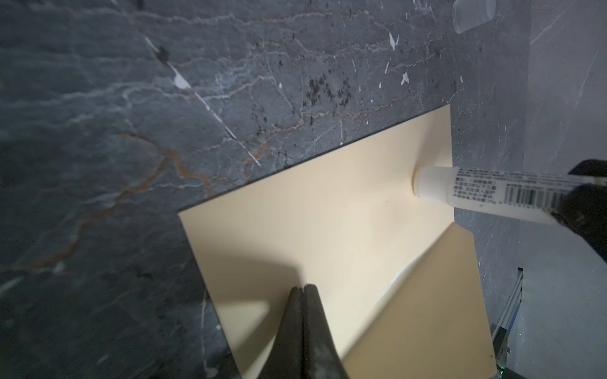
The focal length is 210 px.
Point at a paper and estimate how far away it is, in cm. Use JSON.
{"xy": [332, 224], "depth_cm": 10.8}
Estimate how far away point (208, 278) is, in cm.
7.4
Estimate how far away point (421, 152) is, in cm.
16.2
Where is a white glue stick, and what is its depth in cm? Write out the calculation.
Pixel: (523, 196)
Edge pixels: (507, 216), (510, 172)
Size in the image = √((510 − 507)² + (216 − 172)²) = 44 px
Real size ≈ 2.3 cm
Depth = focal length × real size / size in the image = 210 × 2.3 / 44 = 11.0 cm
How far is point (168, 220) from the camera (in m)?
0.066
